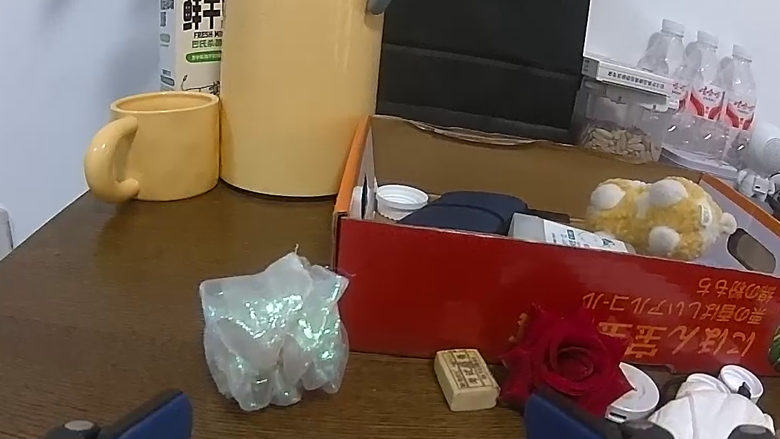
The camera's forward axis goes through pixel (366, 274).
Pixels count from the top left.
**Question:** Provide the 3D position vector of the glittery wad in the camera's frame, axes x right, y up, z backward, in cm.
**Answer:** (-3.1, -2.7, -18.8)

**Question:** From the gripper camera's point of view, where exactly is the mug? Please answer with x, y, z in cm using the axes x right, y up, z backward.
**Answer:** (-16.2, 9.0, -39.2)

